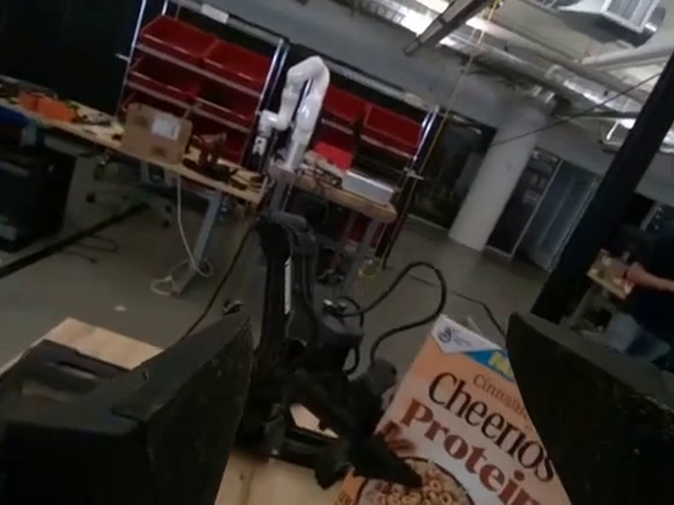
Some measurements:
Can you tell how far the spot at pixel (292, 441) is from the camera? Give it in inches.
31.1

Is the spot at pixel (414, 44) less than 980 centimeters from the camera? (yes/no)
Yes.

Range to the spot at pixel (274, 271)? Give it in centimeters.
73.8

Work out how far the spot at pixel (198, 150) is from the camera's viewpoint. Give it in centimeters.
299.7

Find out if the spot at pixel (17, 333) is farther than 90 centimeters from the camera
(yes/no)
Yes.

